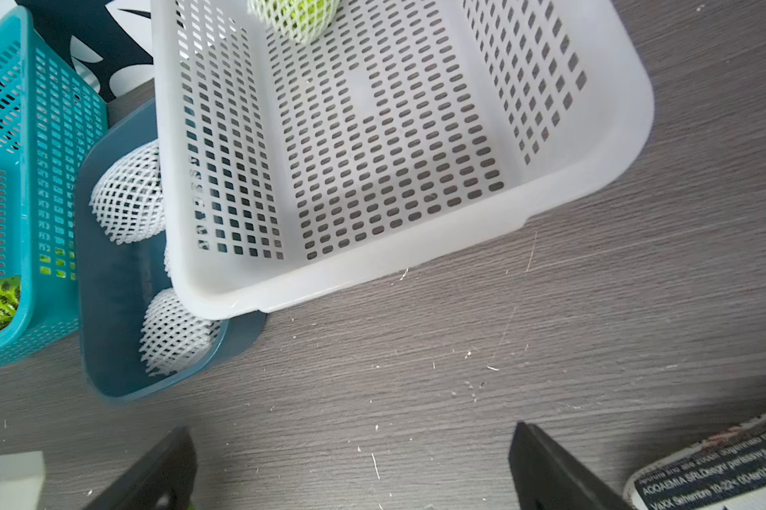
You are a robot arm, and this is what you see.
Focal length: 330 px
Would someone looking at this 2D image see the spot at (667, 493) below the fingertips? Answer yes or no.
Yes
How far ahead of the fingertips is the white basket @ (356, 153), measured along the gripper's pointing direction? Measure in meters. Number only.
0.235
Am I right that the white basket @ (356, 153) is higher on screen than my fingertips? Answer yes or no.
Yes
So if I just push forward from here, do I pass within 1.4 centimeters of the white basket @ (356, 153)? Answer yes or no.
No
